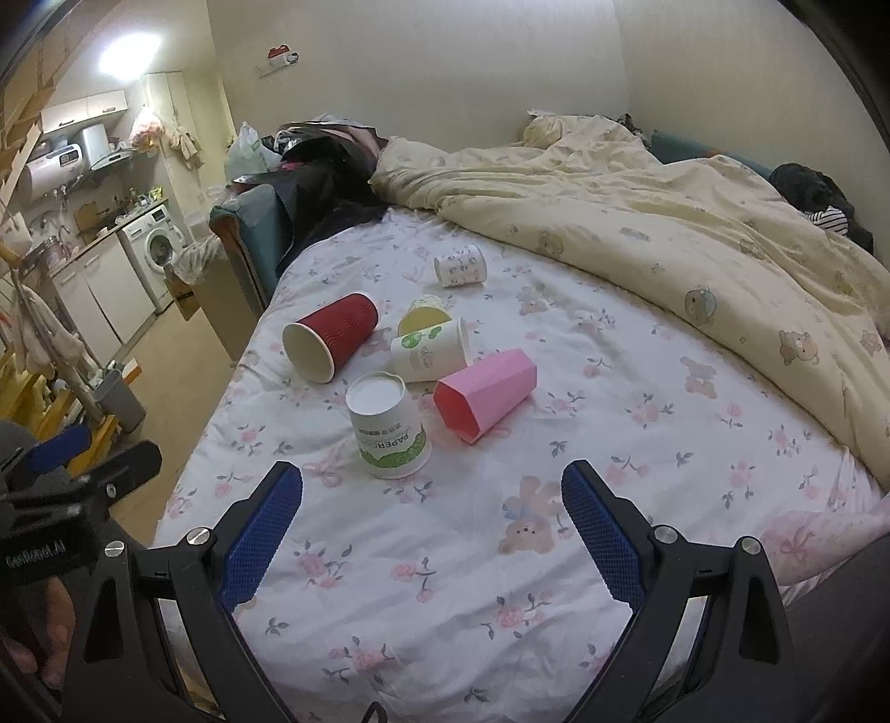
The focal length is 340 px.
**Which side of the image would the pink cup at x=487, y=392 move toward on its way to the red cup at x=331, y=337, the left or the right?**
left

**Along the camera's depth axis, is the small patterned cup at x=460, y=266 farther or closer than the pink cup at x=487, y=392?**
farther

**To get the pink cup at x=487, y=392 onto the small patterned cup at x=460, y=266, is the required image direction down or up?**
up

